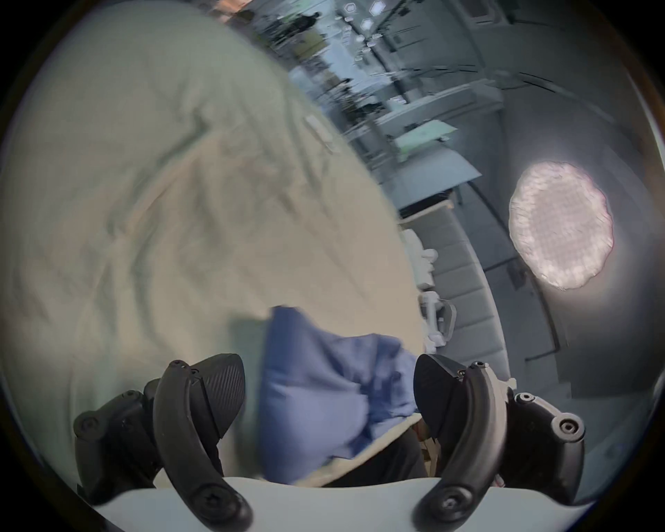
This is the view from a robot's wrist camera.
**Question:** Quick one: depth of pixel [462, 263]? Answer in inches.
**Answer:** 37 inches

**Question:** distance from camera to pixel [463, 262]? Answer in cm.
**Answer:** 94 centimeters

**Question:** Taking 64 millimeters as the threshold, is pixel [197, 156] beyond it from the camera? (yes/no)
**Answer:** yes

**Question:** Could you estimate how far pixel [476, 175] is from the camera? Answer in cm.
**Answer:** 220 centimeters

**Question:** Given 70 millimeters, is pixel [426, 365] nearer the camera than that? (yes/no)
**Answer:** no

